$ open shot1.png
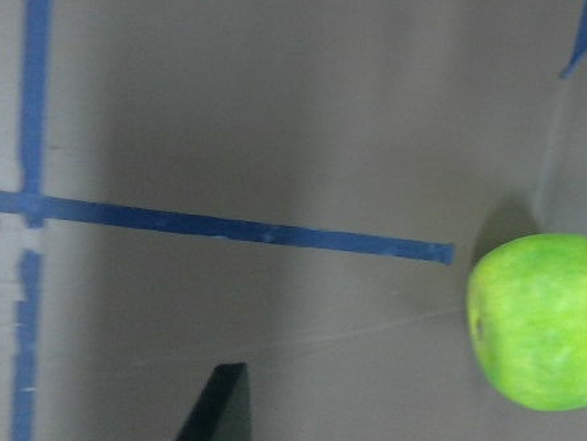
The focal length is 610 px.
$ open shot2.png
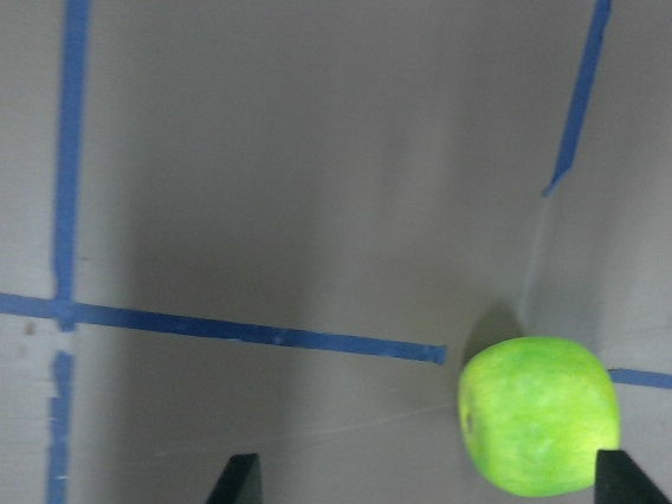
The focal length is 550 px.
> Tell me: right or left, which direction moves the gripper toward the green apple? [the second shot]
right
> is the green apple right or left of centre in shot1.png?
right
